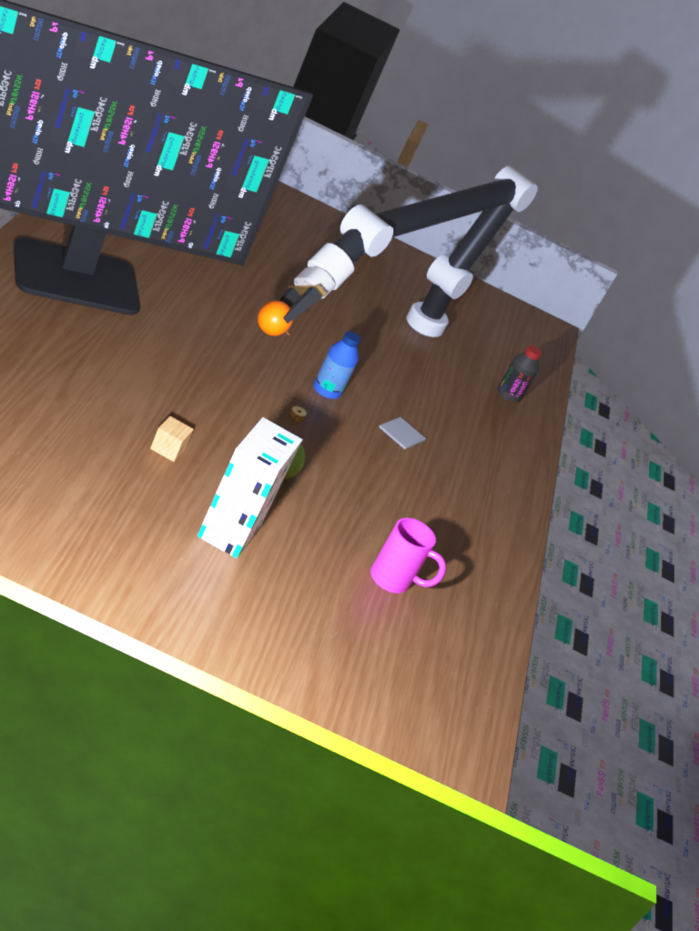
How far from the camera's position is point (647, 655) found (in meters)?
3.664

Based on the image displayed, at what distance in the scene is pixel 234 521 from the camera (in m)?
1.864

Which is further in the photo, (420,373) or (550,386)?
(550,386)

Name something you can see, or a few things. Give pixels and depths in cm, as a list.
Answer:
- box (248, 486): 182.6 cm

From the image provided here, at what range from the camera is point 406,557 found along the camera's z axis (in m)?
1.936

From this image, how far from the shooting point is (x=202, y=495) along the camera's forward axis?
197.5 centimetres

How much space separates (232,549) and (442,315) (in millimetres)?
964

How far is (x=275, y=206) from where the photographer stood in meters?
2.832

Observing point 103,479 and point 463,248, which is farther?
point 463,248

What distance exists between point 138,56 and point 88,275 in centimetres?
42.0

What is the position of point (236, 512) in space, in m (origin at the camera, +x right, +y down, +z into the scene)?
(-0.163, 0.067, 1.855)

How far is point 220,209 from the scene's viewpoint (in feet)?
7.433

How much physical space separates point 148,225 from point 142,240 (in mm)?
31

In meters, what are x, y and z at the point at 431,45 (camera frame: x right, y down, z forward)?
(0.347, -1.769, 5.447)

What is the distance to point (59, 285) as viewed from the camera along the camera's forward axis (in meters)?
2.241

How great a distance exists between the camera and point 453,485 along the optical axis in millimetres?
2270

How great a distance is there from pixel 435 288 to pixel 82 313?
74.8 cm

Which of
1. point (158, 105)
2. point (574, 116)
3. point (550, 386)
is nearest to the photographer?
point (158, 105)
